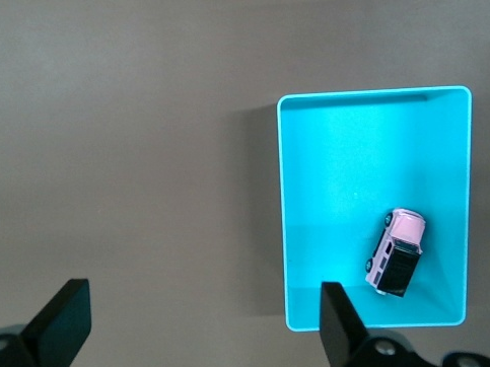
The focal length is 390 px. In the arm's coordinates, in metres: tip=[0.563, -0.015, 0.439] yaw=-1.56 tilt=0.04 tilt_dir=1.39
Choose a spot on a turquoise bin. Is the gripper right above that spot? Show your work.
Turquoise bin: pixel (366, 153)
Going straight down, the gripper lands at: (237, 158)
Offset right in the image ≈ 0.183 m
Offset up in the image ≈ 0.007 m
Image right, in the arm's axes = (cos(yaw), sin(yaw)) = (cos(-1.56), sin(-1.56)) = (0.011, -1.000)
Image up, in the arm's axes = (-sin(yaw), cos(yaw)) = (1.000, 0.011)
Move = offset right × image right + offset up × image up = 0.183 × (0.011, -1.000) + 0.007 × (1.000, 0.011) = (0.009, -0.183) m
New position = tip + move = (0.563, -0.015) + (0.009, -0.183) = (0.572, -0.198) m
Distance to move = √(0.009² + (-0.183)²) = 0.183 m
Lined up (within 0.02 m)? 0.183 ≥ 0.02, so no
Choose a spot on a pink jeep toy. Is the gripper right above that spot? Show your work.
Pink jeep toy: pixel (391, 265)
Going straight down, the gripper lands at: (237, 158)
Offset right in the image ≈ 0.206 m
Offset up in the image ≈ -0.137 m
Image right, in the arm's axes = (cos(yaw), sin(yaw)) = (cos(-1.56), sin(-1.56)) = (0.011, -1.000)
Image up, in the arm's axes = (-sin(yaw), cos(yaw)) = (1.000, 0.011)
Move = offset right × image right + offset up × image up = 0.206 × (0.011, -1.000) + (-0.137) × (1.000, 0.011) = (-0.135, -0.208) m
New position = tip + move = (0.563, -0.015) + (-0.135, -0.208) = (0.428, -0.223) m
Distance to move = √((-0.135)² + (-0.208)²) = 0.248 m
Lined up (within 0.02 m)? 0.248 ≥ 0.02, so no
